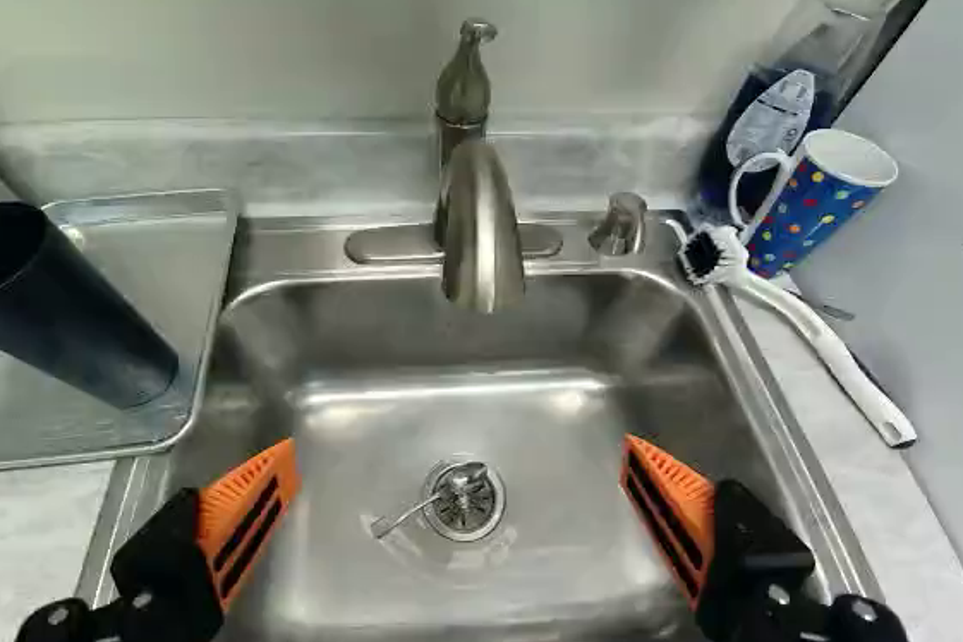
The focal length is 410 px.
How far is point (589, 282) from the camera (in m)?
0.502
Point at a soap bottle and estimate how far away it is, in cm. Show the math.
Pixel: (788, 96)
Opposite edges: (744, 84), (819, 126)
Size in the image = sqrt((819 - 744)^2 + (126 - 84)^2) = 86 px
Physical size ≈ 8.8 cm
Depth = focal length * physical size / size in the image = 410 * 8.8 / 86 = 42.0 cm
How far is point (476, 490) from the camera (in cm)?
56.5
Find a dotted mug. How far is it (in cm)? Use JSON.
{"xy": [826, 182], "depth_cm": 37.9}
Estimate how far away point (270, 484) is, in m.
0.158
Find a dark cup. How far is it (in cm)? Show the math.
Pixel: (83, 328)
Opposite edges: (19, 360), (77, 250)
Size in the image = sqrt((77 - 19)^2 + (360 - 250)^2) = 124 px
Physical size ≈ 8.8 cm
Depth = focal length * physical size / size in the image = 410 * 8.8 / 124 = 29.1 cm
